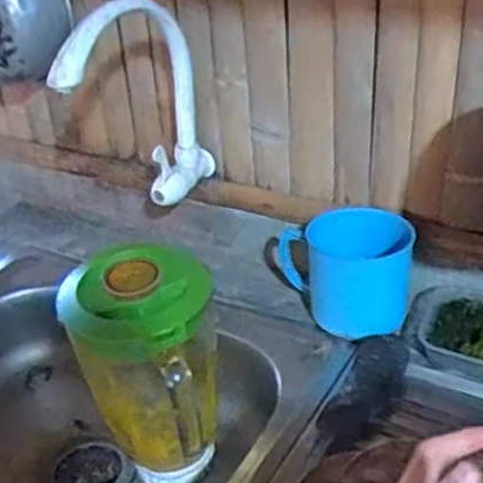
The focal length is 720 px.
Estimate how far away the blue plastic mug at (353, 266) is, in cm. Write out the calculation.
Edges: (275, 262), (412, 262)
Real size ≈ 15.4 cm
Apparent size = 412 − 275 = 137 px
Distance = focal length × real size ÷ apparent size = 720 × 15.4 ÷ 137 = 80.9 cm
